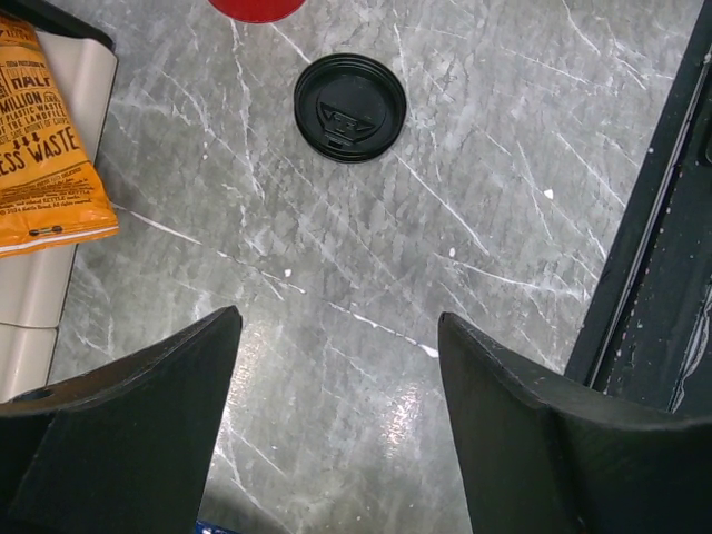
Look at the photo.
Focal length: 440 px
Query: How far off are the gripper fingertips from the black lid at 349,100? (in millimeters)
Result: about 269 mm
Query: so is the orange snack bag at 52,197 left of the tool tip or what
Yes or no?
Result: yes
Query: Compute the distance along the gripper's forward axis from the finger tips to the orange snack bag at 52,197. (in millimeters)
Result: about 141 mm
